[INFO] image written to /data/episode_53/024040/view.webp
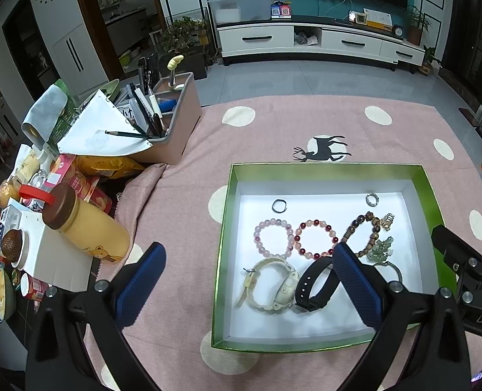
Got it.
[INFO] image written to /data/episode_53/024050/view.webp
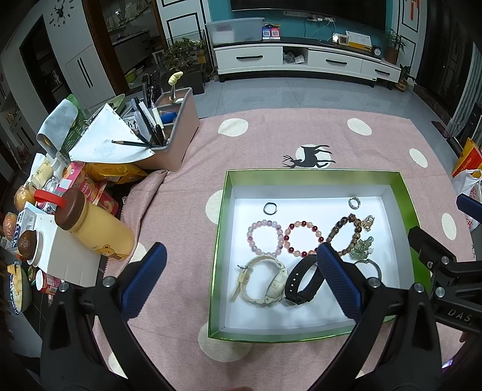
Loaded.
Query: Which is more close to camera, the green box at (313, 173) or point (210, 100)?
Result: The green box at (313, 173).
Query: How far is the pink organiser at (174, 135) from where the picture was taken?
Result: Approximately 32.0 centimeters.
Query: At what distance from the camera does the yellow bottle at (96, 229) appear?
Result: Approximately 19.7 centimeters.
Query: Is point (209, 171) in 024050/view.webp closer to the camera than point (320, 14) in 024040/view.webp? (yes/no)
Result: Yes.
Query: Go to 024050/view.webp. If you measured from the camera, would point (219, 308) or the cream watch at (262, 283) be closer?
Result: Point (219, 308).
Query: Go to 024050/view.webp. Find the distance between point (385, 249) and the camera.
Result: Approximately 21.7 centimeters.
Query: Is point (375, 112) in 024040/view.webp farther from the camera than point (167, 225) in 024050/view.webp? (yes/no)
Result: Yes.
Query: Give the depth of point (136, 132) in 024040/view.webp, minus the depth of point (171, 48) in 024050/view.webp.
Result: -95.8 centimeters.
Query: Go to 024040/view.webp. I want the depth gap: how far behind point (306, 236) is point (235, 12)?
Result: Approximately 82.5 centimeters.
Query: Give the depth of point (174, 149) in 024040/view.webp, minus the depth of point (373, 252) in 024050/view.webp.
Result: 11.8 centimeters.
